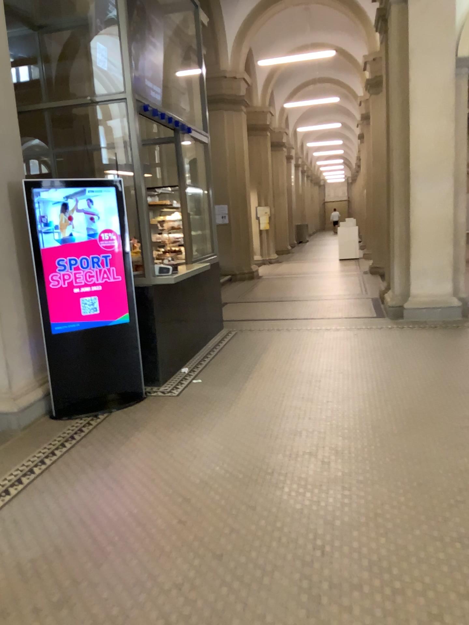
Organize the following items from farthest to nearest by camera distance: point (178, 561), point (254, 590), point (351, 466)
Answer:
1. point (351, 466)
2. point (178, 561)
3. point (254, 590)

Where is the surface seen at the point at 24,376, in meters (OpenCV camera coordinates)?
(-1.65, 0.51, 4.03)

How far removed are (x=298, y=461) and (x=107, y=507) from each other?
111 centimetres

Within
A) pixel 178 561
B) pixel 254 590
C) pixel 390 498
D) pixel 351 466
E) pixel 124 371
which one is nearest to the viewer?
pixel 254 590

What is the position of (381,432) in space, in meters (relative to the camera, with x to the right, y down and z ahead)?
(0.95, 0.79, 3.38)

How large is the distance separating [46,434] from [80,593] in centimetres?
184

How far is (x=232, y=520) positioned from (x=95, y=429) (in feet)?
5.24

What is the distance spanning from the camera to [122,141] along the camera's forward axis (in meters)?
4.32

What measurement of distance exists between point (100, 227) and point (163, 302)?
3.14 ft

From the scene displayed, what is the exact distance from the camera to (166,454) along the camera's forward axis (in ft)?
10.8

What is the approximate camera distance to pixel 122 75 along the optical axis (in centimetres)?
418

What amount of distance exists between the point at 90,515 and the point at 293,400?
6.25ft

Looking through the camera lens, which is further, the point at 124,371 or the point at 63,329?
the point at 124,371

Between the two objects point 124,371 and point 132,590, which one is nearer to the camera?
point 132,590

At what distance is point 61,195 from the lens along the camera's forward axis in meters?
3.94

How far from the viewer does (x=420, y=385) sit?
4180 millimetres

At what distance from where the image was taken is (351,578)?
2059 millimetres

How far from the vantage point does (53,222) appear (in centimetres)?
392

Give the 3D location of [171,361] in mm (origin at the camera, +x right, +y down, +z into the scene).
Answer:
(-611, 480, 4895)

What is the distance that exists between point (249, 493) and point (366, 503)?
60cm

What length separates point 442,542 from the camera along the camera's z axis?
7.38 feet

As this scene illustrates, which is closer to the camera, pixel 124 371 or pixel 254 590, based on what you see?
pixel 254 590

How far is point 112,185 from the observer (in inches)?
165
